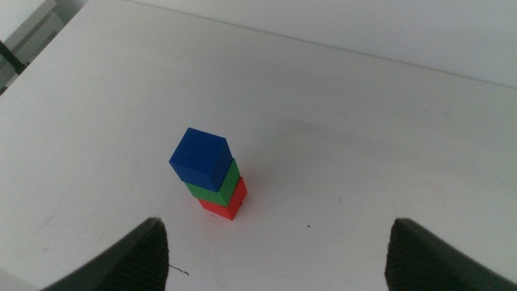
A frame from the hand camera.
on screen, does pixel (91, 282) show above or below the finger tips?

Below.

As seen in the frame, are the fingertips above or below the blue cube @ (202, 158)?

Below.

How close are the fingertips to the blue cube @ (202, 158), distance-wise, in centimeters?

29.9

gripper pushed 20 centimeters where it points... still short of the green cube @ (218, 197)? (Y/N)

Y.

